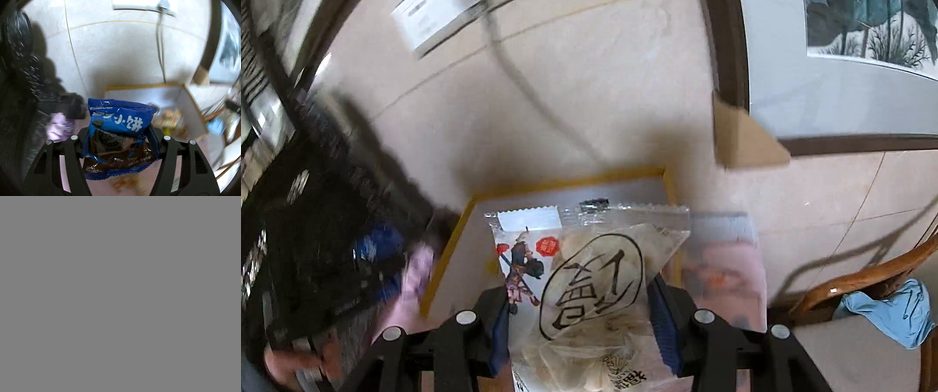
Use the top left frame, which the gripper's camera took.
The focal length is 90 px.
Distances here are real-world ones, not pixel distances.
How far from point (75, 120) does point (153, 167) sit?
35.2 centimetres

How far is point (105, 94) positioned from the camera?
308mm

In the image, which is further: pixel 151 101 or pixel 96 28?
pixel 151 101

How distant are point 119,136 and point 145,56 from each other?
253 millimetres

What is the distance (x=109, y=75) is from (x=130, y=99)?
0.122 m

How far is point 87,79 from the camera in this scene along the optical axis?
32.1cm

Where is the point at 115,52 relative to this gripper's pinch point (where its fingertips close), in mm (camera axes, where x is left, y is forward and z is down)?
(12, 121, -164)

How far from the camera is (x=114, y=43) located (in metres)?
0.231

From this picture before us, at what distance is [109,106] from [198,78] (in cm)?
39.9

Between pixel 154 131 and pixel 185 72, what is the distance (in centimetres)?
34.6

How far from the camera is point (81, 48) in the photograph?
9.16 inches

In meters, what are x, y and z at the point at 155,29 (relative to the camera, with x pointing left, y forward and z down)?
(-0.099, 0.197, -0.186)

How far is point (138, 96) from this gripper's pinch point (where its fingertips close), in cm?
23.4

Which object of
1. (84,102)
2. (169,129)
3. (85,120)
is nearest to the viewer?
(169,129)

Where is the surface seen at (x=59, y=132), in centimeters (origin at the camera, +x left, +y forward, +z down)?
(25.5, 31.1, 15.1)

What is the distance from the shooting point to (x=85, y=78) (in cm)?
31.6

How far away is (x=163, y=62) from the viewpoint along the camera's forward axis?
0.909 ft

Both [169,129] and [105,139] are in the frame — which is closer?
[105,139]

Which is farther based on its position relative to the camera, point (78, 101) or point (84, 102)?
point (84, 102)

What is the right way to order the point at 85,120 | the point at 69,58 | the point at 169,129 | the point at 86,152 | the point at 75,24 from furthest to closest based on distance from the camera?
the point at 85,120 → the point at 169,129 → the point at 69,58 → the point at 75,24 → the point at 86,152

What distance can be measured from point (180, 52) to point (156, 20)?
0.460ft

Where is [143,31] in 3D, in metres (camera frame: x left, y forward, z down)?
(-0.063, 0.204, -0.178)

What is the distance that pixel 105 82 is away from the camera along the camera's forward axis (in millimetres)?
333

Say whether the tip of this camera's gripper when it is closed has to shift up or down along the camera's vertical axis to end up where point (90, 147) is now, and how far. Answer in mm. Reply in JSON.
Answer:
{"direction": "down", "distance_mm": 18}

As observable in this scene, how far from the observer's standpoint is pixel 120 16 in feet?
0.564

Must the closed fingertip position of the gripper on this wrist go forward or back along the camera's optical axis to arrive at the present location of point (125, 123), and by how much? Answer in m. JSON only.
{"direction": "back", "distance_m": 0.038}

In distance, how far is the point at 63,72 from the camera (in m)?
0.287
